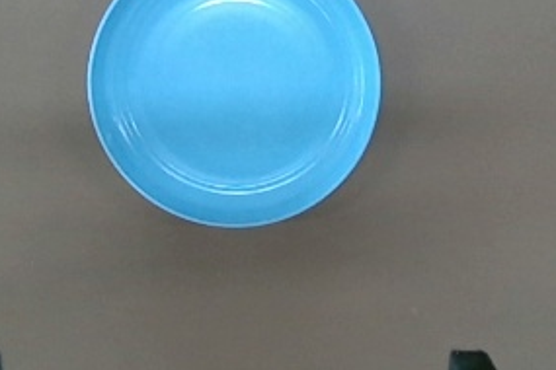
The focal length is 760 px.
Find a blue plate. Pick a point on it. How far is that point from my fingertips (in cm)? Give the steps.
Where the fingertips would meet: pixel (227, 367), depth ≈ 16.4 cm
Blue plate: pixel (233, 69), depth ≈ 52.9 cm
Forward = object depth − fingertip depth = 52.9 − 16.4 = 36.5 cm
Right of the fingertips ≈ -1.9 cm
Down from the fingertips ≈ -7.2 cm
Straight-line distance = √(forward² + right² + down²) = √(36.5² + (-1.9)² + (-7.2)²) = 37.3 cm
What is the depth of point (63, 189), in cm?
54.5
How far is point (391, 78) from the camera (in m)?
0.536
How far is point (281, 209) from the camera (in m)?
0.525
